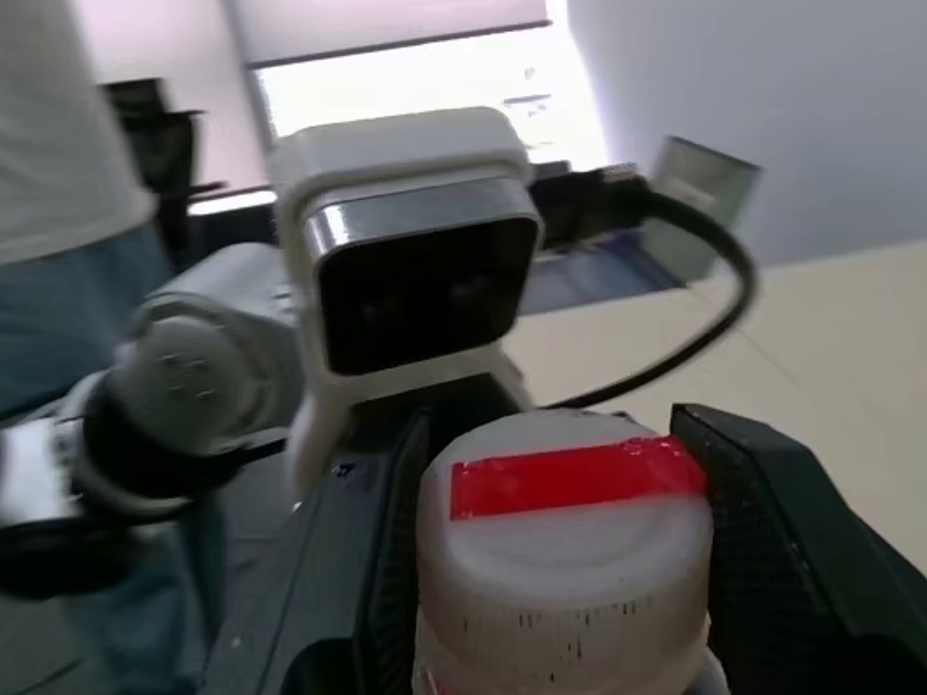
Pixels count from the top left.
For the white cap at <566, 615> to end up where the red label strip at <636, 467> is, the camera-frame move is 0.4 inches to the right, 0.6 inches up and 0.3 inches forward.
The bottle is the target; the vertical direction the red label strip needs to travel in the image is down.
